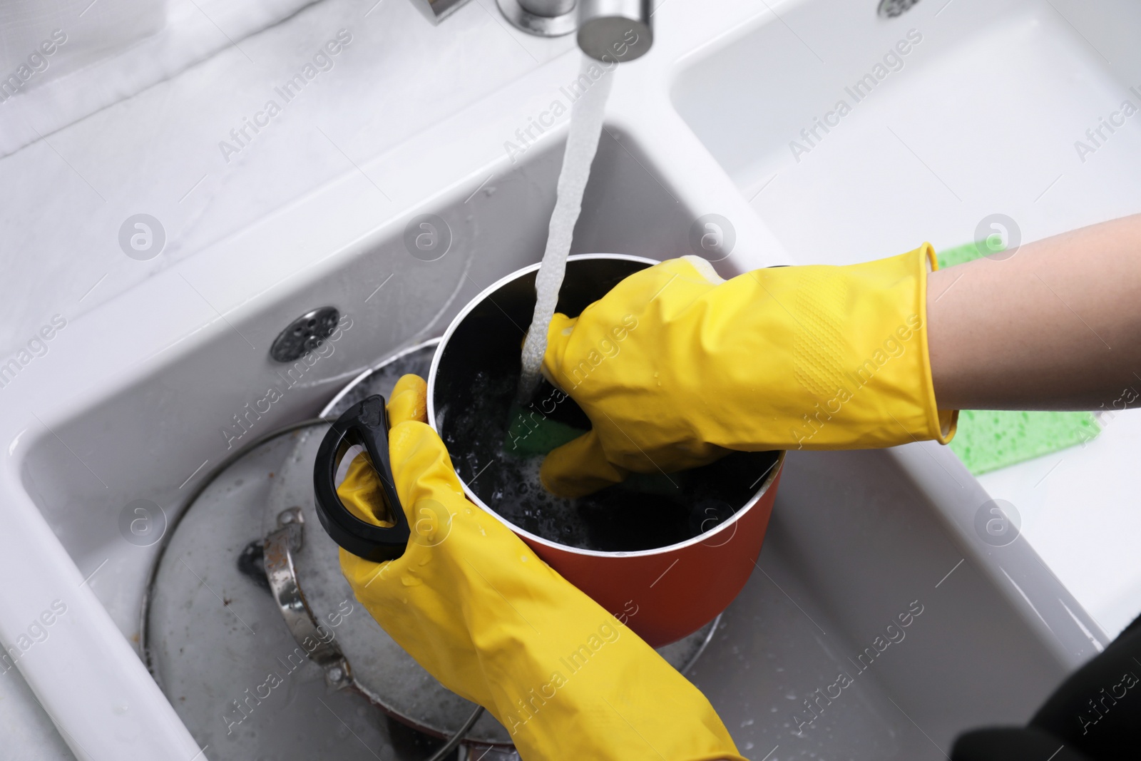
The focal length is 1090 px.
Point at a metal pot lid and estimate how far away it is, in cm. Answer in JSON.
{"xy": [359, 627], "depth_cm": 56.5}
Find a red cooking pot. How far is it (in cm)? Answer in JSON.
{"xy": [630, 525], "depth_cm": 55.2}
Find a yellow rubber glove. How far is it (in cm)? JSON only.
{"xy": [743, 366], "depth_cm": 45.4}
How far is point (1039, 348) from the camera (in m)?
0.415
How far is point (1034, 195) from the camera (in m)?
0.750
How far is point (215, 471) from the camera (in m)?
0.594
